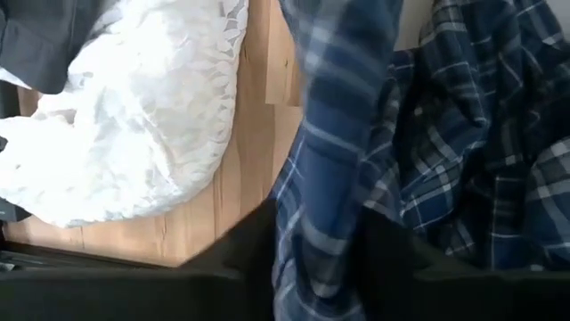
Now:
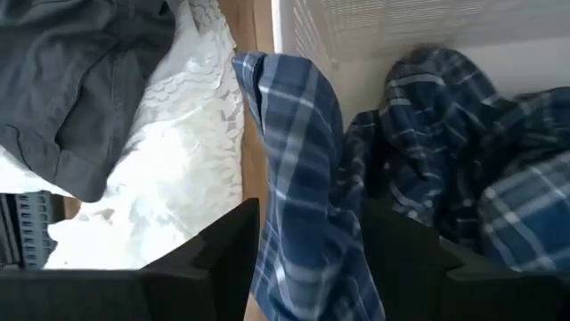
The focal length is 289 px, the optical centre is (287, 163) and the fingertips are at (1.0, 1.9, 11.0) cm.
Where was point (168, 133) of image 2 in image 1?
[151, 15]
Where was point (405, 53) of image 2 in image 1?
out of view
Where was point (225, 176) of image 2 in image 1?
[217, 85]
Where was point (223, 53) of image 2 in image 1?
out of view
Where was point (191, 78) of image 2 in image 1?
out of view
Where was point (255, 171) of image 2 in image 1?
[253, 90]
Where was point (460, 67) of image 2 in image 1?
out of view
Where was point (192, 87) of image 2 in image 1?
out of view
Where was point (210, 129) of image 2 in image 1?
[204, 23]
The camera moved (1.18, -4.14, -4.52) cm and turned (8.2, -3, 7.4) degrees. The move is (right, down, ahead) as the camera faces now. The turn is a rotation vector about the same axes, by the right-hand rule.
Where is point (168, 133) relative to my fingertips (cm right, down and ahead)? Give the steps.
In image 1: (151, 15)
Lens distortion: small
Without the rotation = (151, 15) rotated by (-8.2, 3, -7.4) degrees = (162, 82)
Shift in y = 82 - 133 = -51 px
Pixels from centre = 82 - 163 = -81 px
Depth = (focal length * move down - pixels from centre * move ahead) / shift = (289 * (-4.14) - (-81) * (-4.52)) / (-51) = (-1196.46 - 366.12) / (-51) = -1562.58 / (-51) = 30.6 cm
Right of the camera = (x - centre x) * depth / focal length = (168 - 287) * 30.6 / 289 = -12.6 cm
Down from the camera = (y - centre y) * depth / focal length = (133 - 163) * 30.6 / 289 = -3.2 cm
Offset = (right, down, depth) - fingertips = (-12.6, -3.2, 30.6) - (1.0, 1.9, 11.0) = (-13.6, -5.1, 19.6) cm
Would the fingertips close on that exact spot? no
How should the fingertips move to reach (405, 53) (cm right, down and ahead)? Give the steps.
In image 1: out of view, so can't triangulate
Estimated depth ≈ 28.9 cm
Right of the camera = (x - centre x) * depth / focal length = (405 - 287) * 28.9 / 289 = 11.8 cm
Down from the camera = (y - centre y) * depth / focal length = (53 - 163) * 28.9 / 289 = -11.0 cm
Offset = (right, down, depth) - fingertips = (11.8, -11.0, 28.9) - (1.0, 1.9, 11.0) = (10.8, -12.9, 17.9) cm
Would the fingertips close on that exact spot? no
